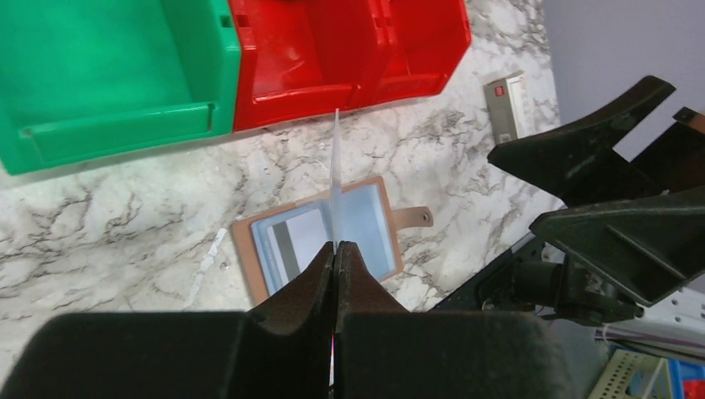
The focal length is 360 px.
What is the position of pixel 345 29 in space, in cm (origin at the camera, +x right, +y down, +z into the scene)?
(-0.9, -14.3, 29.3)

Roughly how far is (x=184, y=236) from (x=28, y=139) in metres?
0.108

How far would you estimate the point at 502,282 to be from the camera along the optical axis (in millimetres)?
510

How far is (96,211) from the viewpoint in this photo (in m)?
0.227

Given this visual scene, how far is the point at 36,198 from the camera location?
8.26 inches

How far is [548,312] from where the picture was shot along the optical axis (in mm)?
570

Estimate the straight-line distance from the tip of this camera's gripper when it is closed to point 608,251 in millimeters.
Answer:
149

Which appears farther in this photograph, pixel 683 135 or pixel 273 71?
pixel 273 71

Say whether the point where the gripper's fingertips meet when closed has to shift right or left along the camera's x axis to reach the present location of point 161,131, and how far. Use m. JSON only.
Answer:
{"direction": "left", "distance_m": 0.112}

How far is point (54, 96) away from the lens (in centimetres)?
21.3

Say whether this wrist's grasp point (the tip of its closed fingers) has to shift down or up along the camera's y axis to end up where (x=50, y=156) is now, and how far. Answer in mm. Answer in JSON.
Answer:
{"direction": "up", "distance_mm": 43}

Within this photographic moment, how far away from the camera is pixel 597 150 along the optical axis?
0.255 meters

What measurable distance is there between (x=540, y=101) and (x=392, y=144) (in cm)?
36.8

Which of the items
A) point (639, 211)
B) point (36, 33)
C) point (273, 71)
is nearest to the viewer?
point (639, 211)

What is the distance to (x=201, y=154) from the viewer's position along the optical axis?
0.880 ft

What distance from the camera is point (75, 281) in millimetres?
220

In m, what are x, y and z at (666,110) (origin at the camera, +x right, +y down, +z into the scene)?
(0.497, -0.151, 0.572)

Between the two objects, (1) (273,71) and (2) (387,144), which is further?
(2) (387,144)

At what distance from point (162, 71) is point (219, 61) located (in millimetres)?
70

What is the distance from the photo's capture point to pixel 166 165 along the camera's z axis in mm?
253

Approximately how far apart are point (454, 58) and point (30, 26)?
328mm

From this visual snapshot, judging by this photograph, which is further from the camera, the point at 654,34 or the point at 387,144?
the point at 654,34

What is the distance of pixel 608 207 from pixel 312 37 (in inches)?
10.56

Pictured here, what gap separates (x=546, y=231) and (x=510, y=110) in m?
0.348

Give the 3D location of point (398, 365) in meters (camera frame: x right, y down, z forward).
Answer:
(0.004, 0.014, 0.031)

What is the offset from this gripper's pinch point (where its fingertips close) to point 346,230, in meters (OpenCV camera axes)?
(-0.002, 0.007, 0.195)

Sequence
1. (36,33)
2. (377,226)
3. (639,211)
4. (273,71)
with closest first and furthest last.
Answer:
1. (639,211)
2. (36,33)
3. (273,71)
4. (377,226)
